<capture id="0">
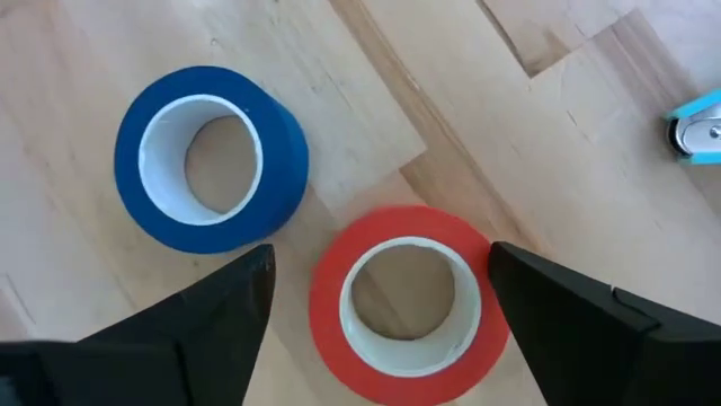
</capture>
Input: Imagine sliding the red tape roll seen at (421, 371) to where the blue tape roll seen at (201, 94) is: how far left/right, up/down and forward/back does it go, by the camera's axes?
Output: Left 6.9 centimeters, up 8.5 centimeters, forward 0.6 centimeters
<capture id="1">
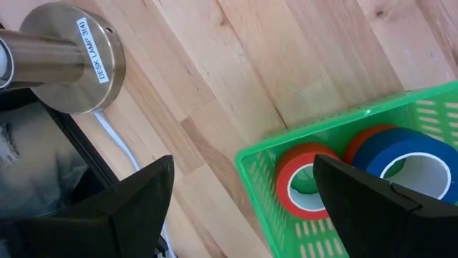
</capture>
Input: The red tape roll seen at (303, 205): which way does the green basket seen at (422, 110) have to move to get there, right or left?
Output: Left
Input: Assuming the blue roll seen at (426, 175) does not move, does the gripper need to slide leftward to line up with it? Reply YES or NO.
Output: NO
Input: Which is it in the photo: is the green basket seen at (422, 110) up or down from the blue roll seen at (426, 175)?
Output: Up
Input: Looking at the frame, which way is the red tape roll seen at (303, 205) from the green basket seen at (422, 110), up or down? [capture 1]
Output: Down
